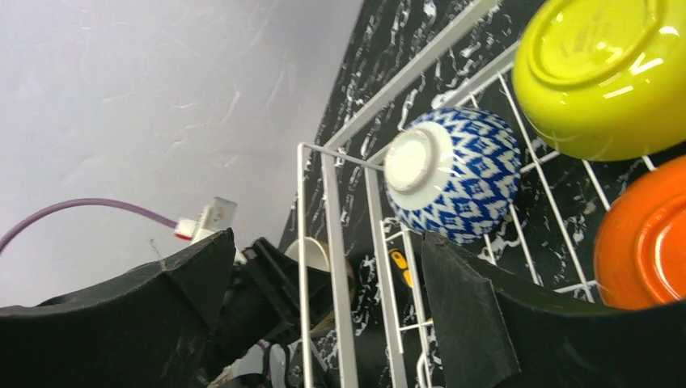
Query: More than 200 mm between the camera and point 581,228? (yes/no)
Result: Yes
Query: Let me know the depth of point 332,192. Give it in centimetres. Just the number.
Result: 33
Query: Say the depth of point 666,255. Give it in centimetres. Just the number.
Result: 13
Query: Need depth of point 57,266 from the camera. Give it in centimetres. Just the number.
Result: 53
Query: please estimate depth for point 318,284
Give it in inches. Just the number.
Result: 14
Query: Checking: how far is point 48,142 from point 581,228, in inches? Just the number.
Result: 24
